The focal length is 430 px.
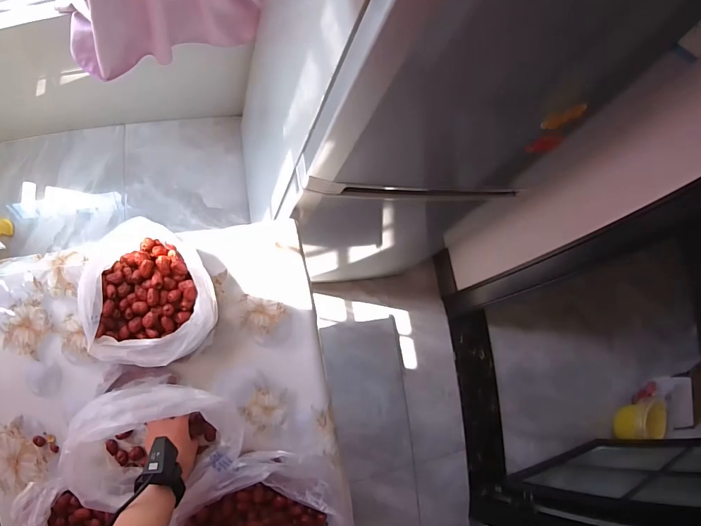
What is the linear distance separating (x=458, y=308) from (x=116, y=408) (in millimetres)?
1153

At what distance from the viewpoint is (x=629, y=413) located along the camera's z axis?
1.511 metres

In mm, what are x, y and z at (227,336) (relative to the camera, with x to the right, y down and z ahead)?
(-197, 119, 672)

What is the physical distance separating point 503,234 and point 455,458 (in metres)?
0.732

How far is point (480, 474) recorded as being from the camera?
130.5 centimetres

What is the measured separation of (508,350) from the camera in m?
1.456

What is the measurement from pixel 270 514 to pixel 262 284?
382mm

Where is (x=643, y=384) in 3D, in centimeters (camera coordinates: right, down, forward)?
(142.7, 54.5, 164.7)

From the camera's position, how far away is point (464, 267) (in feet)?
4.280

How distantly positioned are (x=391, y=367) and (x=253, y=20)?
1.062 meters

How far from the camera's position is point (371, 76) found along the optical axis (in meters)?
1.260

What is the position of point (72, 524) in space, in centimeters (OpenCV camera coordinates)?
(-41.0, 41.3, 47.4)

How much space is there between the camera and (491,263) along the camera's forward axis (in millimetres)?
1176

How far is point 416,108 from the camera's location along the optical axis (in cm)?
124.7

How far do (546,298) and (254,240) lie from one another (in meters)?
1.256

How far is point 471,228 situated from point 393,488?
2.677 ft

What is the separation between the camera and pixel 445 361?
135.9 centimetres

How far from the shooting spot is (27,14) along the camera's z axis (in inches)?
27.77
